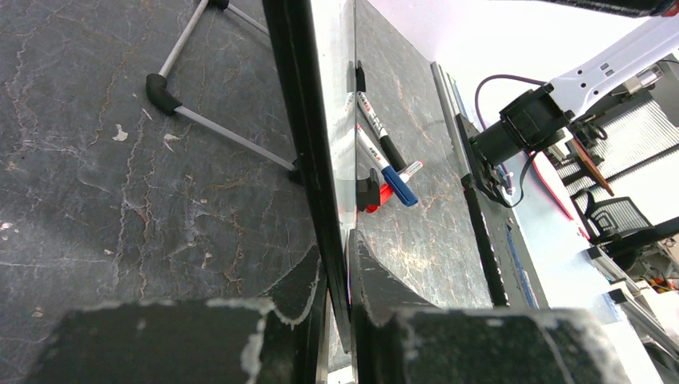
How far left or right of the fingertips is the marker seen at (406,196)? Right: 5.6 cm.
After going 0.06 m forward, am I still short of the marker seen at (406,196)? Yes.
